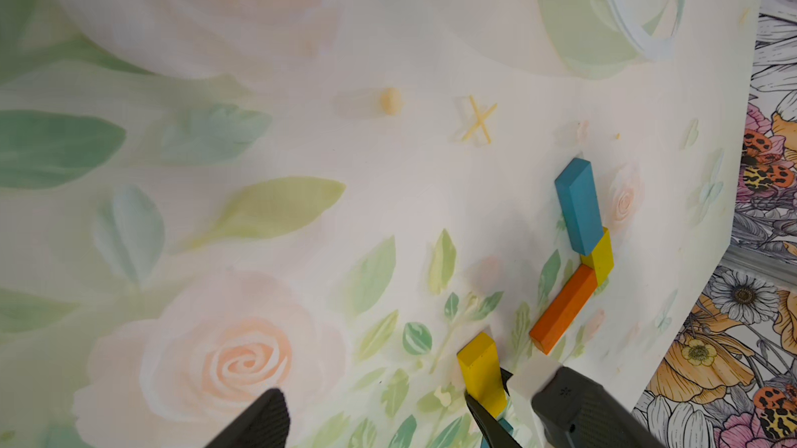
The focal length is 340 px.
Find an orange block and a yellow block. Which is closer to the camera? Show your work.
Orange block: at (554, 322), depth ≈ 31.5 cm
Yellow block: at (477, 358), depth ≈ 26.2 cm
Compare the depths: 26.2 < 31.5
Closer to the camera: yellow block
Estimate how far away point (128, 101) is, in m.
0.108
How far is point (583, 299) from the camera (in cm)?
33.8
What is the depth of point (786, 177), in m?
0.568
